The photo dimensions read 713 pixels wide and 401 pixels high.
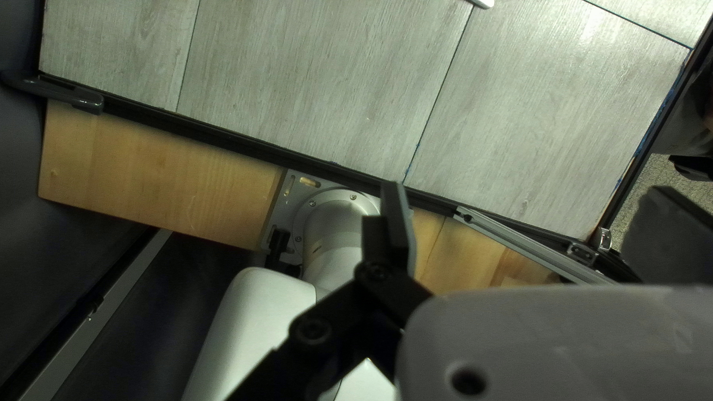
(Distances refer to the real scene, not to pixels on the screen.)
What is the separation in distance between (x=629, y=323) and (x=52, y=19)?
1.881 feet

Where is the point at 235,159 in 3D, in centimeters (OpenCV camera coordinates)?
(-14.9, -5.1, 50.8)

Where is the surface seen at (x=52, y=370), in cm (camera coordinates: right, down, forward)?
(-41.0, 23.3, 54.4)

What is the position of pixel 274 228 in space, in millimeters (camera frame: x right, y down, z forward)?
(-106, 39, 537)

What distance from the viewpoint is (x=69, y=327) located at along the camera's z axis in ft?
1.919

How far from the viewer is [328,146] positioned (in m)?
0.515

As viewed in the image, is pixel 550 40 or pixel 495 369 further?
pixel 550 40

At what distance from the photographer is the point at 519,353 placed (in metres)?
0.069

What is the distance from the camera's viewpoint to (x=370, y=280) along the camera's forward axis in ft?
0.339

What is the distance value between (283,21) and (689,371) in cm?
48.3

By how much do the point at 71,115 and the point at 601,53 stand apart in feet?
2.159

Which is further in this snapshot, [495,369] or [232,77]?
[232,77]

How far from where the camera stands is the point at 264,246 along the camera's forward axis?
544 mm

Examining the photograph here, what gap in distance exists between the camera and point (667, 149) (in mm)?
573

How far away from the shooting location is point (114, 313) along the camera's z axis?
65.3 centimetres

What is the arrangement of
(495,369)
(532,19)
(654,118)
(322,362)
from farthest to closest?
(654,118) → (532,19) → (322,362) → (495,369)

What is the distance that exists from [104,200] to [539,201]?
58.4cm

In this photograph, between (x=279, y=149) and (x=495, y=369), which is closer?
(x=495, y=369)

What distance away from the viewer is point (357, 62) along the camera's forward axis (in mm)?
488

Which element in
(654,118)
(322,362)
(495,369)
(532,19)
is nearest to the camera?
(495,369)

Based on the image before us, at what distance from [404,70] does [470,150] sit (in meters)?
0.138

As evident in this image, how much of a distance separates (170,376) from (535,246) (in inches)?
23.79

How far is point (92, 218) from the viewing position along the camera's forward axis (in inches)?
23.42
